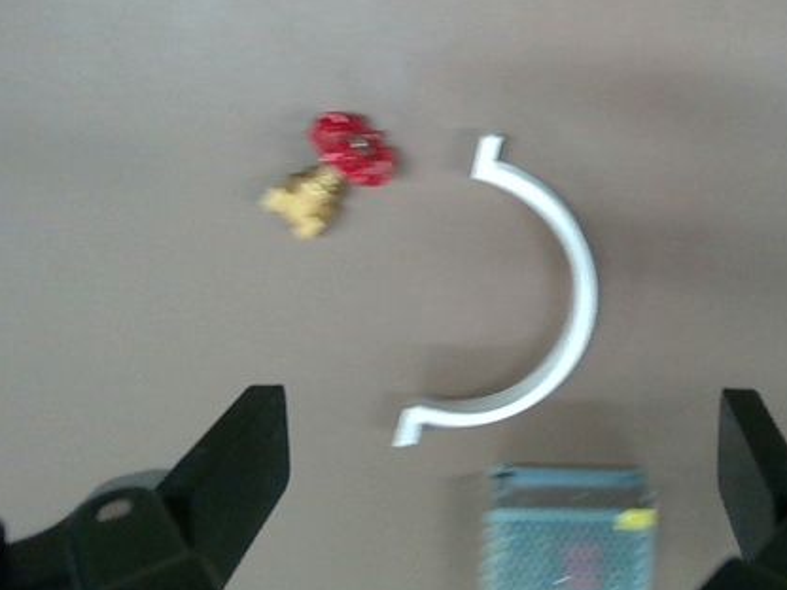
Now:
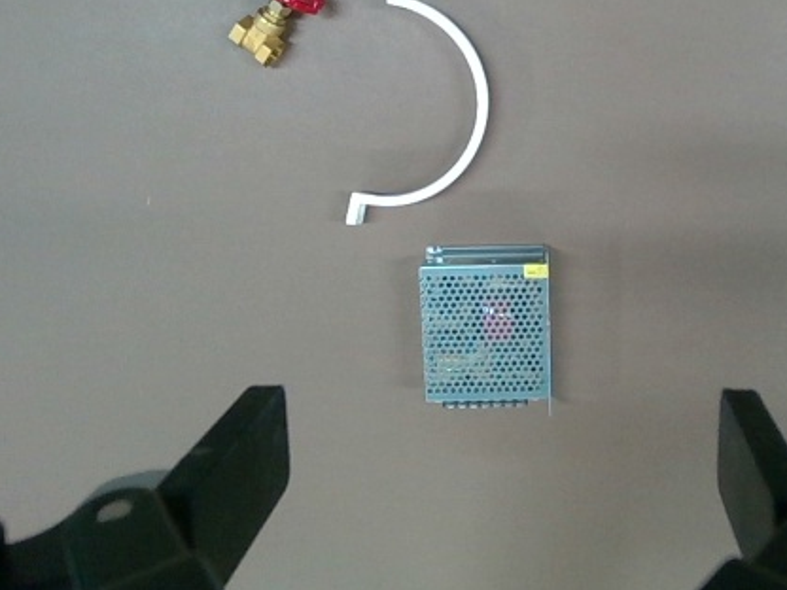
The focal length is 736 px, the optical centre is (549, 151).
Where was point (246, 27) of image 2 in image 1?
[290, 192]
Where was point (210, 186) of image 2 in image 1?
[224, 378]
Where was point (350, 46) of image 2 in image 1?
[420, 215]
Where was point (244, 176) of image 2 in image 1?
[270, 368]
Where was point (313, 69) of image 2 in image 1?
[369, 240]
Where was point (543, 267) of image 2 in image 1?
[650, 515]
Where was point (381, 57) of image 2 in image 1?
[458, 232]
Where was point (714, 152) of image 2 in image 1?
out of view
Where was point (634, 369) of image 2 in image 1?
out of view
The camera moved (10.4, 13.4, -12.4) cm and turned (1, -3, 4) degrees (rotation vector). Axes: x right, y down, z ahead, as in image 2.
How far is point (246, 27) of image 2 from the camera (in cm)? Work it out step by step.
Same point in image 1: (290, 192)
Lens distortion: small
Without the rotation = (290, 192) rotated by (-1, 3, -4) degrees = (336, 220)
Shift in y = 220 - 27 = 193 px
Pixels from centre = 220 - 151 = 69 px
Depth = (focal length * move down - pixels from centre * move ahead) / shift = (736 * 13.4 - 69 * (-12.4)) / 193 = (9862.4 - (-855.6)) / 193 = 10718 / 193 = 55.5 cm
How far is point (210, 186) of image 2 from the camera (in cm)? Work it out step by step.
Same point in image 1: (224, 378)
Lens distortion: small
Without the rotation = (224, 378) rotated by (-1, 3, -4) degrees = (284, 408)
Shift in y = 408 - 186 = 222 px
Pixels from centre = 408 - 151 = 257 px
Depth = (focal length * move down - pixels from centre * move ahead) / shift = (736 * 13.4 - 257 * (-12.4)) / 222 = (9862.4 - (-3186.8)) / 222 = 13049.2 / 222 = 58.8 cm
